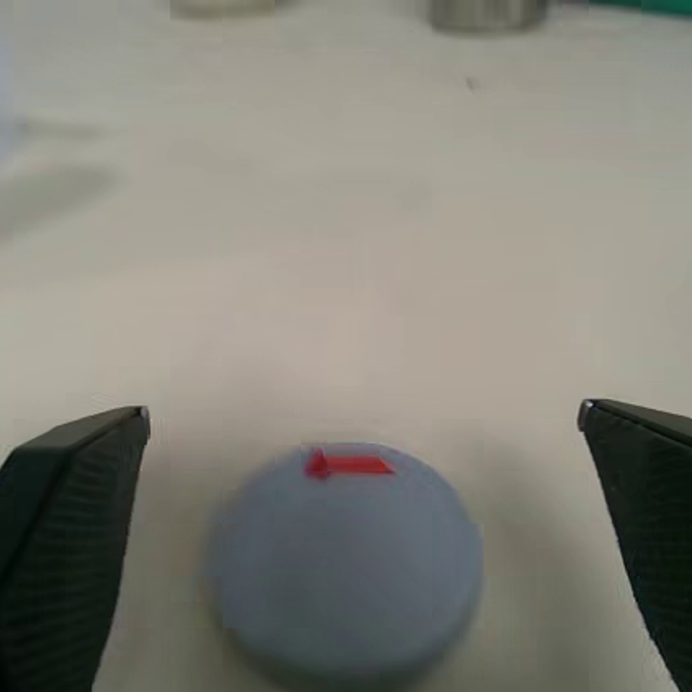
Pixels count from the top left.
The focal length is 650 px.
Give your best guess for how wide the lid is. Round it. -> Roughly 5 cm.
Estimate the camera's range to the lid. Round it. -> The depth is 11 cm.
